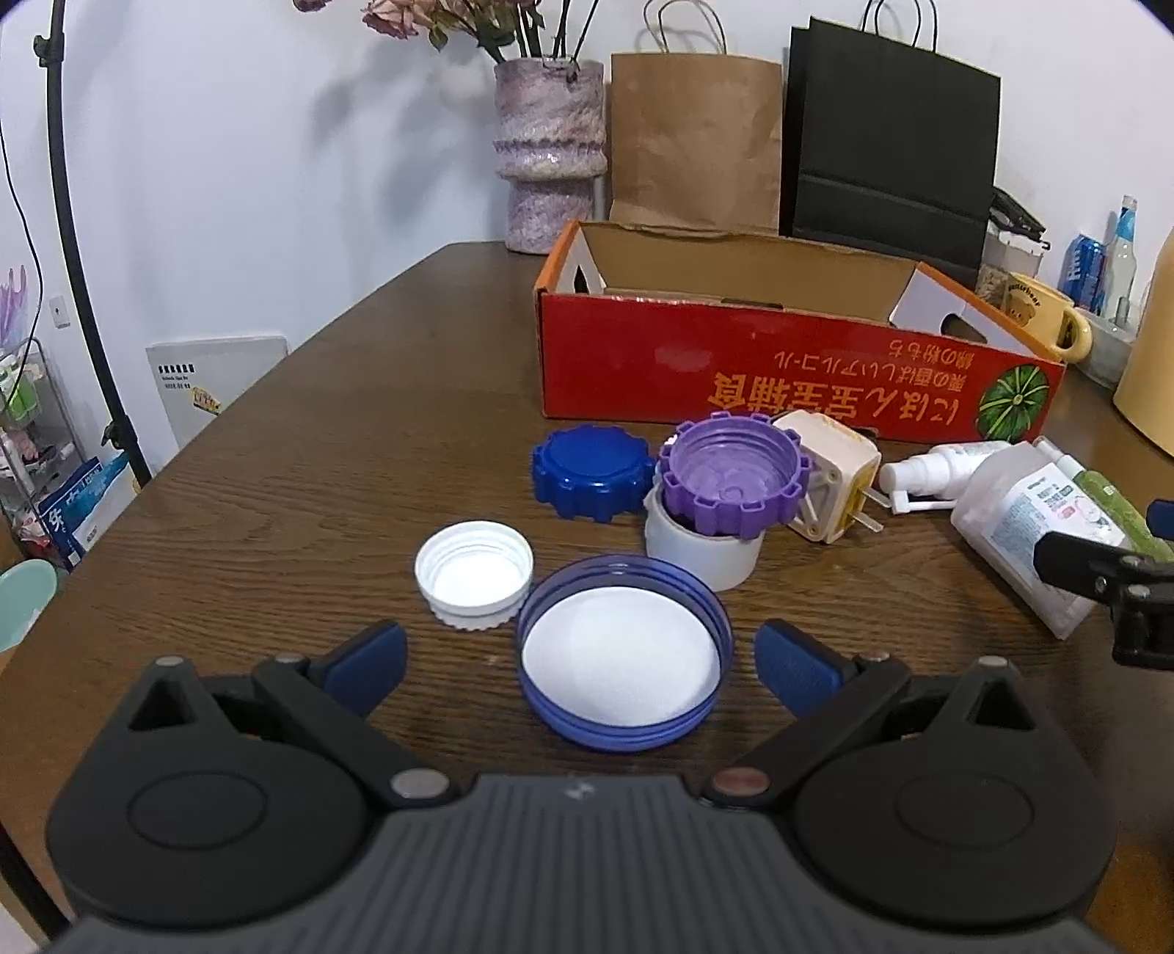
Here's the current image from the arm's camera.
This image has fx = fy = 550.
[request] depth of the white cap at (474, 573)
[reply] Looks like 7.3in.
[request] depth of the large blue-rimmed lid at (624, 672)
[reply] Looks like 6.6in.
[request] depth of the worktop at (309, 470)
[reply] Looks like 10.3in.
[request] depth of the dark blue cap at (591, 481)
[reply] Looks like 8.9in.
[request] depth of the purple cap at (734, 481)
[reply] Looks like 7.3in.
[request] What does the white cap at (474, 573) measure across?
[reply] 1.6in or so.
